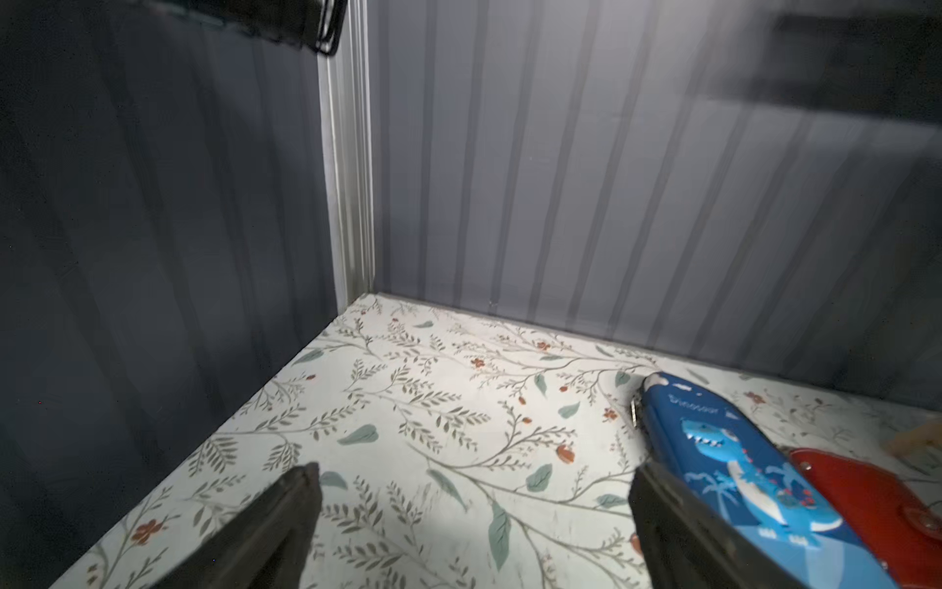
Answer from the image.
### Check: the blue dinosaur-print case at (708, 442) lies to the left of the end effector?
no

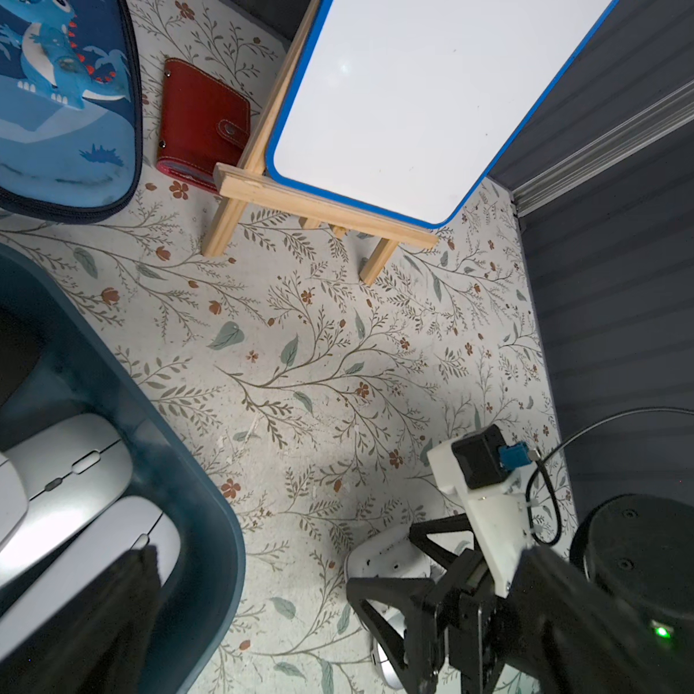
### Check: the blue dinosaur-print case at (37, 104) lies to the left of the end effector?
yes

